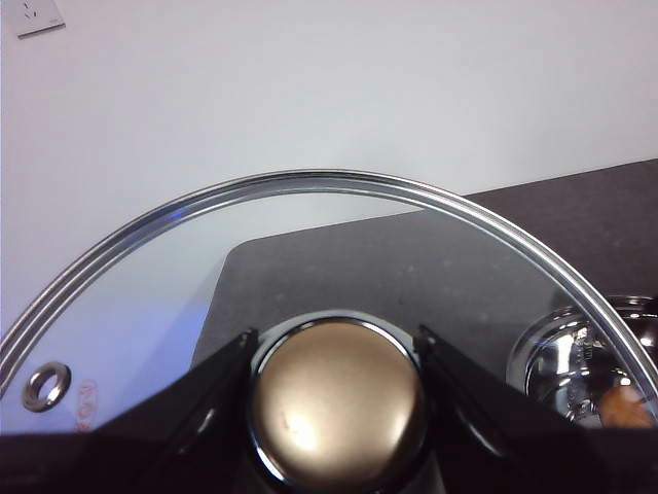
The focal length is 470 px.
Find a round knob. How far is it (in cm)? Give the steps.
Position in the image: (339, 417)
Opposite edges: (252, 406), (423, 406)
Size in the image = 423 - 252 = 171 px
Physical size ~ 3.8 cm
Distance from the camera = focal length * physical size / size in the image = 470 * 3.8 / 171 = 10.4 cm
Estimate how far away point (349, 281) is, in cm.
80.7
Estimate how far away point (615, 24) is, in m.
0.770
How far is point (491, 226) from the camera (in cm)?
18.4
